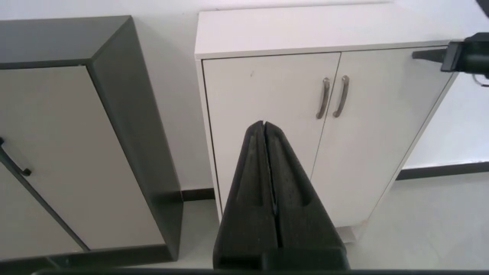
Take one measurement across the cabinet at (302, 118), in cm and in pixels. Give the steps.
Actual span: about 51.9 cm
Opposite edges: (204, 123), (434, 112)
Apparent span = sqrt((434 - 204)^2 + (123 - 112)^2) = 230 px
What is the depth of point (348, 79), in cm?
48.8
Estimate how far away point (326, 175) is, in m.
0.685
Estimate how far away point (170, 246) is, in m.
0.834
